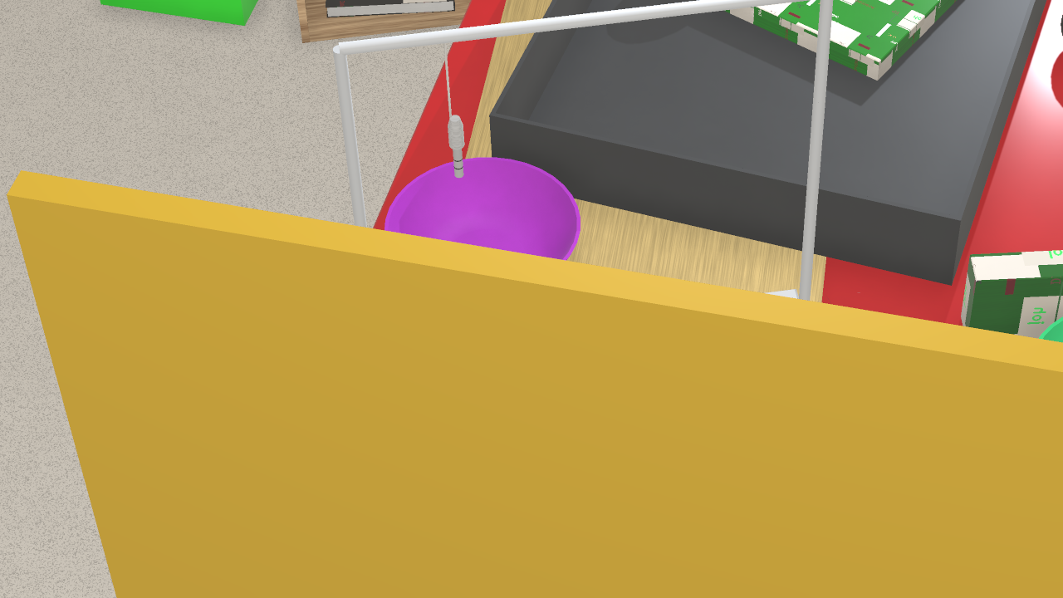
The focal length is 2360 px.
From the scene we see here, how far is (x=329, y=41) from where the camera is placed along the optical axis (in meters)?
3.554

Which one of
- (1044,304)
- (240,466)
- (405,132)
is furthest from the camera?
(405,132)

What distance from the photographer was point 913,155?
2.029 m

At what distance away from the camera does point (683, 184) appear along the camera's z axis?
1.953m

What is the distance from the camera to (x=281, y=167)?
11.056 feet

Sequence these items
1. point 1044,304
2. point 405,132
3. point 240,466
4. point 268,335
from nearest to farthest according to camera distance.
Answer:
1. point 268,335
2. point 240,466
3. point 1044,304
4. point 405,132

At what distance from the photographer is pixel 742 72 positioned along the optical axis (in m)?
2.109

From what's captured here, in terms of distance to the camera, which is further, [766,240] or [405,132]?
[405,132]

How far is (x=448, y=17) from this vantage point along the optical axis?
11.694 ft

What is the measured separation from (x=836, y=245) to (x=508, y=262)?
739 mm

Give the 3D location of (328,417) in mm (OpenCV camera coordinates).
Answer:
(-118, 69, 1368)

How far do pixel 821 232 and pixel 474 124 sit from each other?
336mm

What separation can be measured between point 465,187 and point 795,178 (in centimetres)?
28.2

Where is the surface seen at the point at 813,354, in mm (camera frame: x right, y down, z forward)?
(146, 29, 1223)

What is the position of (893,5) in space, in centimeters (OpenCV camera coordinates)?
(32.6, -26.5, 213.0)

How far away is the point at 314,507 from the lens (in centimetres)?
143.7

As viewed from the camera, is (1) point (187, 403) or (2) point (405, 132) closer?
(1) point (187, 403)

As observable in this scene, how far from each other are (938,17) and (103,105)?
165.9cm

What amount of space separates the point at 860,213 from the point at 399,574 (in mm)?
610

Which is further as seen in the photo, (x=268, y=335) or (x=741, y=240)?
(x=741, y=240)

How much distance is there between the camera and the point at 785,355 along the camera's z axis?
1229mm

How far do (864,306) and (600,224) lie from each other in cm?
23.4

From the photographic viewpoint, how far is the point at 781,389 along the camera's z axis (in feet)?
4.097
